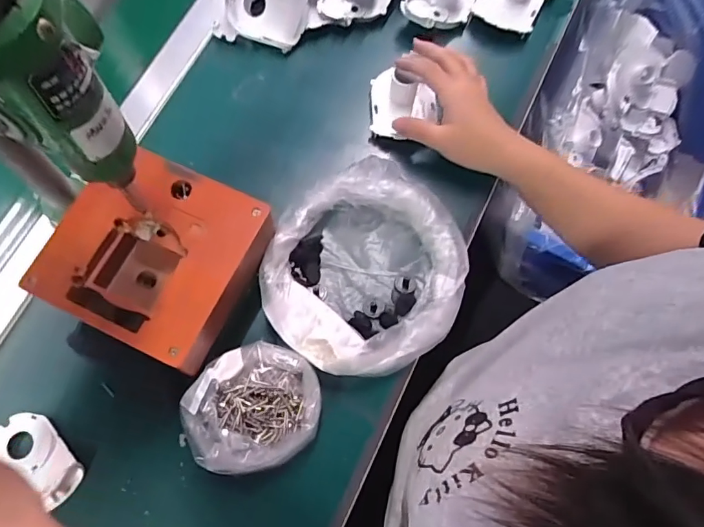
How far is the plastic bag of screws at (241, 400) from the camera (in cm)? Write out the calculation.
Endpoints: (179, 408), (321, 408)
Physical span ~ 12.0 cm
Span in the image = 321 - 179 = 142 px
Focal length ~ 470 px
Depth = focal length * physical span / span in the image = 470 * 12.0 / 142 = 39.7 cm
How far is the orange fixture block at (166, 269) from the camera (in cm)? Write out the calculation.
Endpoints: (67, 209), (241, 299)
Physical span ~ 16.8 cm
Span in the image = sqrt((241 - 67)**2 + (299 - 209)**2) = 196 px
Depth = focal length * physical span / span in the image = 470 * 16.8 / 196 = 40.3 cm
